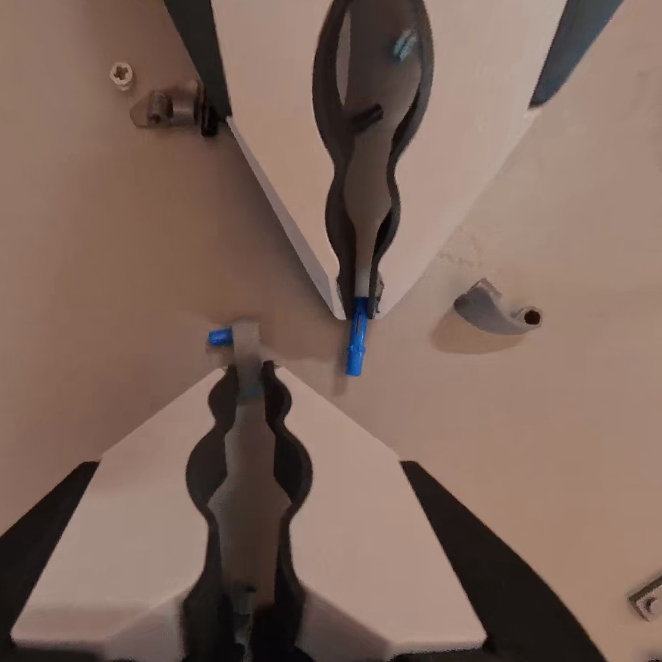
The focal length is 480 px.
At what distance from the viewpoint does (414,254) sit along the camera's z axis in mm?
130

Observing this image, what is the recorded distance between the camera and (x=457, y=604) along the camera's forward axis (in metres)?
0.066

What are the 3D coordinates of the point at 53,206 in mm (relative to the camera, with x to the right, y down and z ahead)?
(-93, -41, 157)

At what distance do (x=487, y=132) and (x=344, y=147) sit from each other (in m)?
0.030

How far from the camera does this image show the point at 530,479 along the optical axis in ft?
0.527

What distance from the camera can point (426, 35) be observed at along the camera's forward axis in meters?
0.105

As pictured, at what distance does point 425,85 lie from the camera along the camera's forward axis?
0.360 feet

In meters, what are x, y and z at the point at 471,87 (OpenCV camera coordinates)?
(0.024, -0.043, 0.104)

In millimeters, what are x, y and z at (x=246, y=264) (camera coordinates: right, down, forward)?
(-29, -20, 162)

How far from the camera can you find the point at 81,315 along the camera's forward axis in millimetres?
151

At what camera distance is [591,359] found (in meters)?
0.171

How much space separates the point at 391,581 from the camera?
2.68 inches

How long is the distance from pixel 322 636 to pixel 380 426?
0.095 meters

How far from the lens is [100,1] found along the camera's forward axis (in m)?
0.172
